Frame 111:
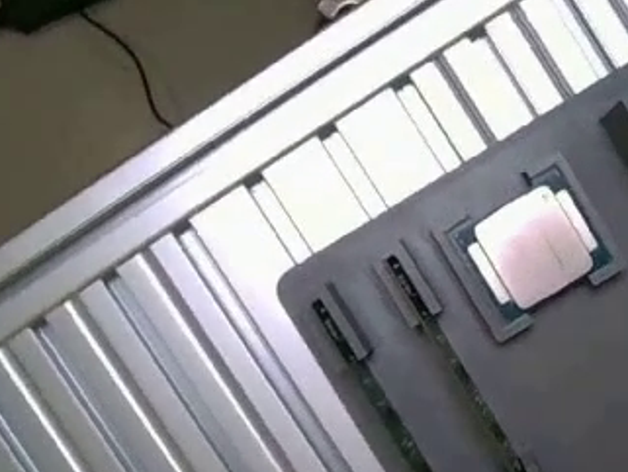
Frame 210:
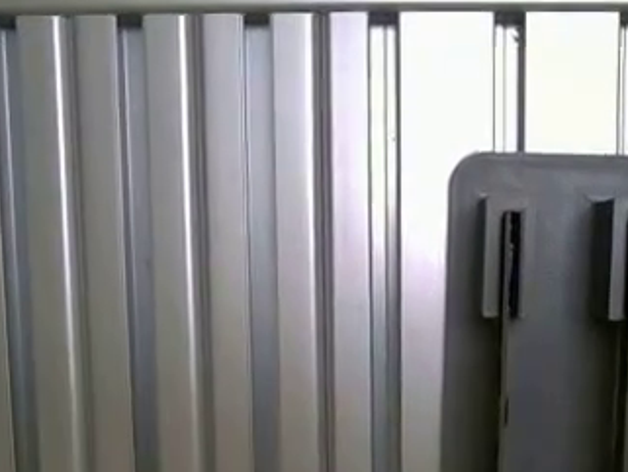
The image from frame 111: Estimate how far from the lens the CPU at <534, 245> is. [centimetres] That's 31.6 centimetres.
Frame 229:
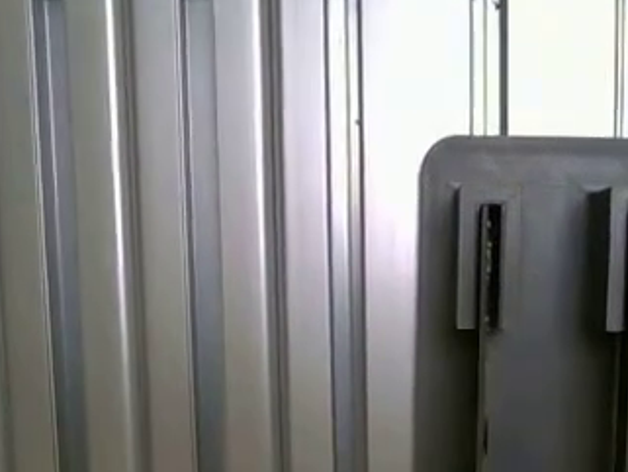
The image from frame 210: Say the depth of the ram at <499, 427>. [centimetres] Somewhere near 23.2 centimetres.
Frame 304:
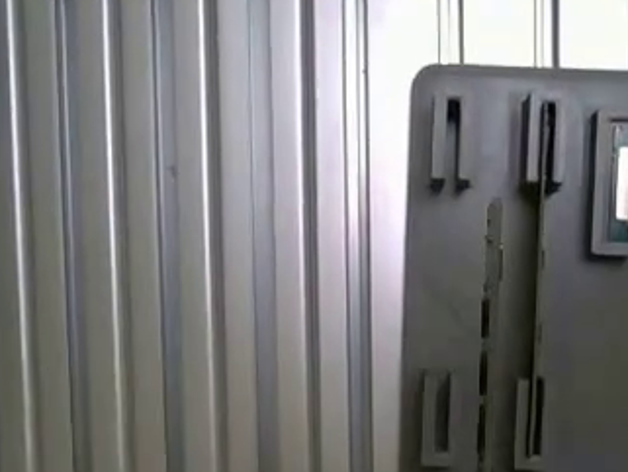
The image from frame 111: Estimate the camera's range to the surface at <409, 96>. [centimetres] Close to 35.5 centimetres.
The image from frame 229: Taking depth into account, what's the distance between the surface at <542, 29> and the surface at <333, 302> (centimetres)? Close to 9.4 centimetres.
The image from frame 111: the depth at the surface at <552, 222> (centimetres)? Estimated at 31.6 centimetres.
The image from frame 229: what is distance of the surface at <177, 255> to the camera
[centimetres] 22.3 centimetres, roughly.
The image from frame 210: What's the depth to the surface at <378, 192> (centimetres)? Around 25.1 centimetres.
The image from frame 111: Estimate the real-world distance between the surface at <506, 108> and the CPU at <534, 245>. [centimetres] It comes to 6.7 centimetres.
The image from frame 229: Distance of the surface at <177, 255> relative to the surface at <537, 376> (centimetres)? About 10.5 centimetres apart.
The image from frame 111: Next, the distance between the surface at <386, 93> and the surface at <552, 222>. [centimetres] Just about 9.5 centimetres.
